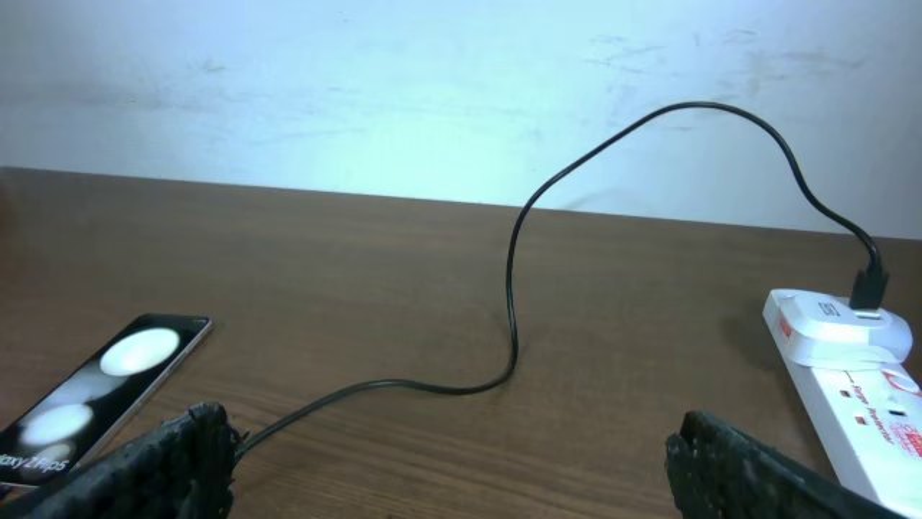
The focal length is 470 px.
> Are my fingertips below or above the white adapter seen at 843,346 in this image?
below
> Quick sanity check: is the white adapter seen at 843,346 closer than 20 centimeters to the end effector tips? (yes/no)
no
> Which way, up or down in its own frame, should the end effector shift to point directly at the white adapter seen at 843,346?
down
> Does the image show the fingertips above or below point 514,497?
above
